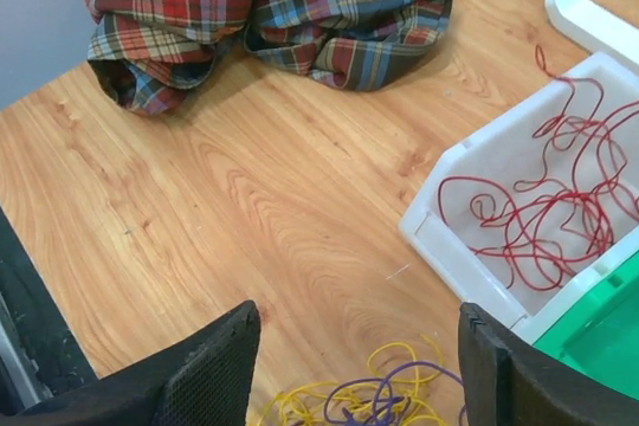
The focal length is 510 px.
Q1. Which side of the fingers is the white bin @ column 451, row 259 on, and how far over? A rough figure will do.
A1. 5 centimeters right

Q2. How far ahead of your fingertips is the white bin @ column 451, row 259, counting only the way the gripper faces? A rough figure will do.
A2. 13 centimeters

